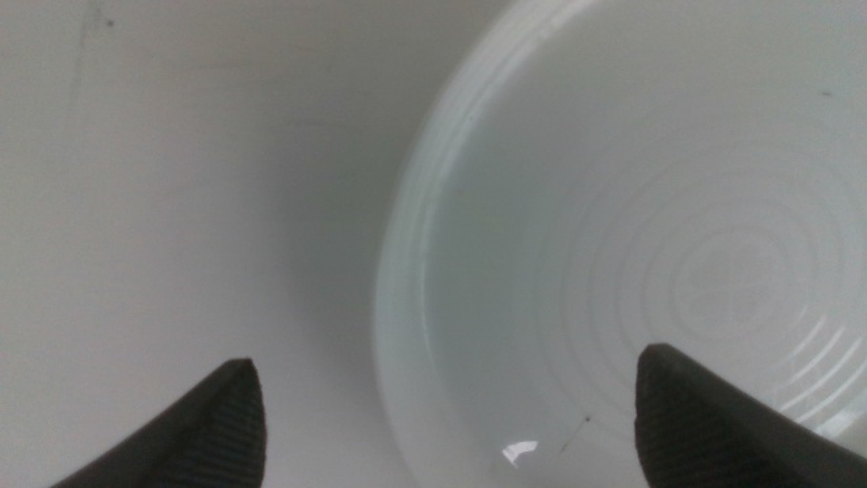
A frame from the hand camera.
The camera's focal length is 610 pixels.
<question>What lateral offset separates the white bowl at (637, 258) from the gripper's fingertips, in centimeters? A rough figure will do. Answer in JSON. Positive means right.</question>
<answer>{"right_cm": 5}</answer>
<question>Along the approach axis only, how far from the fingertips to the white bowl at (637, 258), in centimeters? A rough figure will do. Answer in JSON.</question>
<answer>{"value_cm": 4}</answer>
